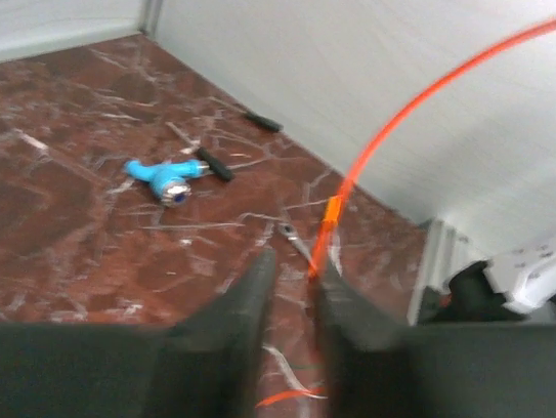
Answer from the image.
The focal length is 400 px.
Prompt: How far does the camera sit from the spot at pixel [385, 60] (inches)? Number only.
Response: 27.2

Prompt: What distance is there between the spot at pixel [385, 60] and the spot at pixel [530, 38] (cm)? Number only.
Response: 22.1

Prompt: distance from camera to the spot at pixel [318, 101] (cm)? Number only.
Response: 78.2

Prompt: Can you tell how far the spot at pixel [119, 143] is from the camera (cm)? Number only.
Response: 57.5

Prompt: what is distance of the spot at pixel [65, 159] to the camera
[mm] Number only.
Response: 516

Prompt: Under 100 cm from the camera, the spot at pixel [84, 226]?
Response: yes

